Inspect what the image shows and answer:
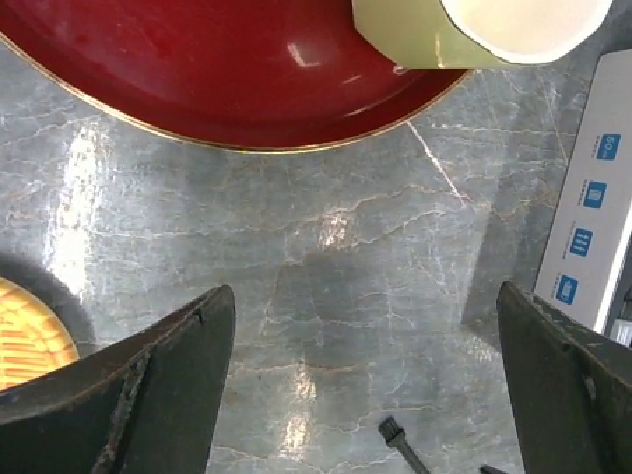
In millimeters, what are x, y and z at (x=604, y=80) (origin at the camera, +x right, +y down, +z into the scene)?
(176, -96, 316)

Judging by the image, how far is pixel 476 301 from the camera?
1.110 feet

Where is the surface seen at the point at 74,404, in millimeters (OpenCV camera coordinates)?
(-31, 22, 75)

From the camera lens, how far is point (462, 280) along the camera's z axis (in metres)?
0.33

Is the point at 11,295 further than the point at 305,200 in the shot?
No

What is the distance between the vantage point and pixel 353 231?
308 millimetres

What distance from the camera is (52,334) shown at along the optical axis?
0.841ft

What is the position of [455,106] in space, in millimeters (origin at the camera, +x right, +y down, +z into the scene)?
(80, -75, 308)

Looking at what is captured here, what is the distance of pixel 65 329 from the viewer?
0.26m

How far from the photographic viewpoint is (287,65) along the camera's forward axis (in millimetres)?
276

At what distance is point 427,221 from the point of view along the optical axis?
1.045 ft

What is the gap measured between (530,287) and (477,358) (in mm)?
58

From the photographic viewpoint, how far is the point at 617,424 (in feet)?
0.24

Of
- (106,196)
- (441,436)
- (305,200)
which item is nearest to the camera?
(106,196)

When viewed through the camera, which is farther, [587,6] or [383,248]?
[383,248]

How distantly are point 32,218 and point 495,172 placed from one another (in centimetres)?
24.9

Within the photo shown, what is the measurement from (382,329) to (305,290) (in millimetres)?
55

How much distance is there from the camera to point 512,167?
1.069ft

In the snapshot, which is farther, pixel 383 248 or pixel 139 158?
pixel 383 248

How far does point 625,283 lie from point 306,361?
189mm

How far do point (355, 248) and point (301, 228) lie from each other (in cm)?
3.4

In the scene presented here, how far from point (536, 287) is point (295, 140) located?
188 mm

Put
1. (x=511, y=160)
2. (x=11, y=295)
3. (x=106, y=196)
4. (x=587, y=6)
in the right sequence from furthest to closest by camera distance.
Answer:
(x=511, y=160)
(x=106, y=196)
(x=11, y=295)
(x=587, y=6)
